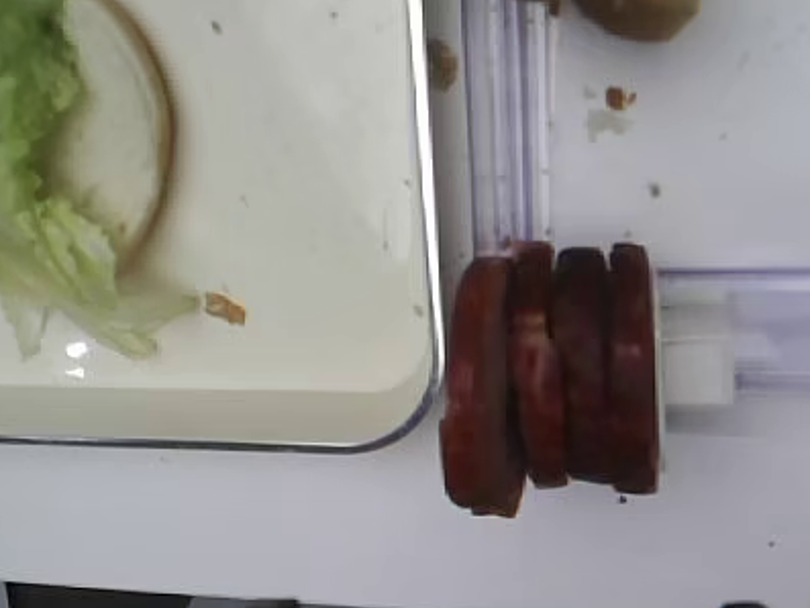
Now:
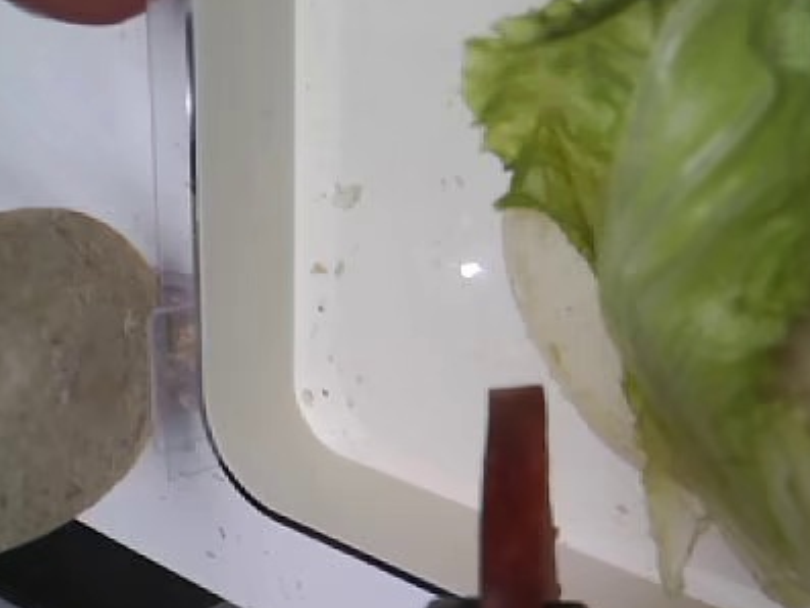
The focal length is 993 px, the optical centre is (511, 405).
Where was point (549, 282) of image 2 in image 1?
out of view
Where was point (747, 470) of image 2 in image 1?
[43, 246]
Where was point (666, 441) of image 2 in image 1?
[0, 252]
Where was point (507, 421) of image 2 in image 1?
out of view
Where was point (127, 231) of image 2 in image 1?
out of view
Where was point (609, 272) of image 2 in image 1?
out of view
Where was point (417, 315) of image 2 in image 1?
out of view
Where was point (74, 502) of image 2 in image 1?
out of view
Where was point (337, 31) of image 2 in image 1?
out of view
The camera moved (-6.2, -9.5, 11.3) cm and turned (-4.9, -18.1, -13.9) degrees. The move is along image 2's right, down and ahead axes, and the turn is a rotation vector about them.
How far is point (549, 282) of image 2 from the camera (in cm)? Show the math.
Same point in image 1: out of view, so can't triangulate
Estimated depth ≈ 20.2 cm
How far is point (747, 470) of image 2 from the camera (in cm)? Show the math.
Same point in image 1: (43, 246)
Lens distortion: small
Without the rotation = (43, 246) rotated by (4.9, 18.1, 13.9) degrees = (435, 109)
Shift in y = 109 - 470 = -361 px
Pixels from centre = 109 - 405 = -296 px
Depth = (focal length · move down - pixels from centre · move ahead) / shift = (993 · (-9.5) - (-296) · 11.3) / (-361) = (-9433.5 - (-3344.8)) / (-361) = -6088.7 / (-361) = 16.9 cm
